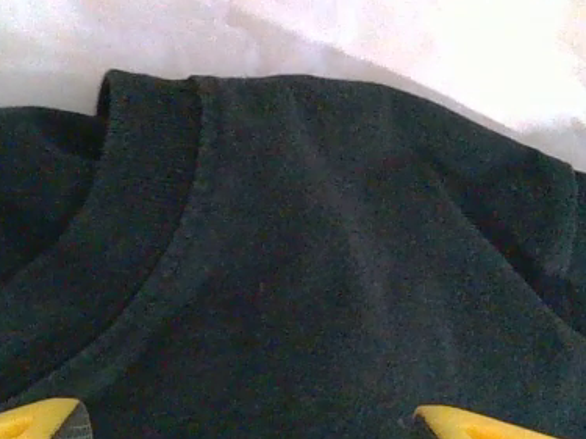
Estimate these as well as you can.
**What's the 3D distance the surface at (383, 214) to the surface at (502, 188)? Use a full sentence.**
The straight-line distance between the surface at (383, 214) and the surface at (502, 188) is 5 centimeters.

**What's the range from the camera to the surface at (543, 267)? Use a full sentence.**
The surface at (543, 267) is at a depth of 18 centimeters.

**What's the z-distance of the surface at (92, 186) from the camera? Use a full sentence.**
The camera sees the surface at (92, 186) at a depth of 12 centimeters.

**Tell me how far it is between the surface at (543, 267) and the surface at (35, 125). Use a full sentence.**
The distance of the surface at (543, 267) from the surface at (35, 125) is about 14 centimeters.

